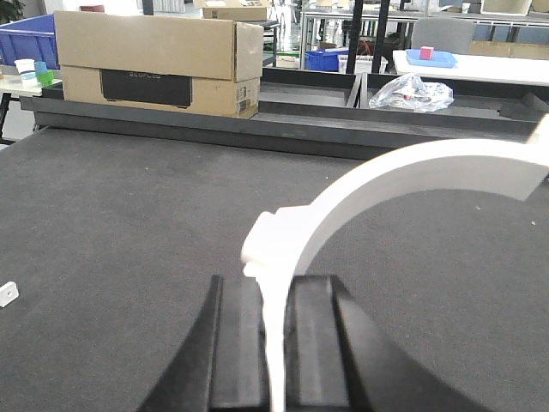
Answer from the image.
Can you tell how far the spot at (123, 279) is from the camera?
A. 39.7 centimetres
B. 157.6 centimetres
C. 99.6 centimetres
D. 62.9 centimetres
D.

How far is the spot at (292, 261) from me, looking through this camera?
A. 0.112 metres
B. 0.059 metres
A.

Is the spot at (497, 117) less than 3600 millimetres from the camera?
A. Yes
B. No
A.

